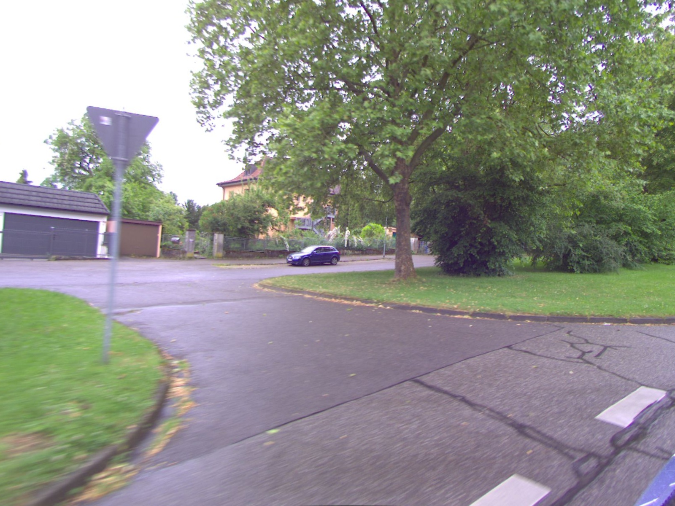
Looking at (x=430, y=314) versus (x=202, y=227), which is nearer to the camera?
(x=430, y=314)

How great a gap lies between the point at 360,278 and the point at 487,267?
22.2ft

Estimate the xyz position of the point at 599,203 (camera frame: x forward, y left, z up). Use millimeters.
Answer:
(24596, -15715, 2873)

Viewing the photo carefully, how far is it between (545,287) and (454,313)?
5187 millimetres

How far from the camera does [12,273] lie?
18.6m

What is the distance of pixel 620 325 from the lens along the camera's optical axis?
26.3 ft

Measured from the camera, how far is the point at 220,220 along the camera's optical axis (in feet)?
101

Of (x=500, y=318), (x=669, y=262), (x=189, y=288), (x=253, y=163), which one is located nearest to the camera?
(x=500, y=318)

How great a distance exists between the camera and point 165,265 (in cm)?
2519

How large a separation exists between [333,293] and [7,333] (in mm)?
8117

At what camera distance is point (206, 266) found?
25.9m

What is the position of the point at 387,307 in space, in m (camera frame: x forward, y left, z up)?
(10.94, -1.32, -1.36)

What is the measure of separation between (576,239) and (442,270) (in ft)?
26.4

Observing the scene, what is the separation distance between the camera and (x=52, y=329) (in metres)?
7.16

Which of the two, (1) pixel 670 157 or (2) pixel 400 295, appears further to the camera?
(1) pixel 670 157

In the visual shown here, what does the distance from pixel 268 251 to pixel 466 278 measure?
19.8 metres

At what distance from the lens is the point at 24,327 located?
284 inches

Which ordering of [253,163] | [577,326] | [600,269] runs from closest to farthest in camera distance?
1. [577,326]
2. [253,163]
3. [600,269]

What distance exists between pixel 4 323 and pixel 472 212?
49.8 feet

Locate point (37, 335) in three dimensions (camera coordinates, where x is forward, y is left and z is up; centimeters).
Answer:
(667, 464, -122)

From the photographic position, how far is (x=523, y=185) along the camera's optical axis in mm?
17954

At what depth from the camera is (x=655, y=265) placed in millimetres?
25255

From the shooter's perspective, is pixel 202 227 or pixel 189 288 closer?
pixel 189 288
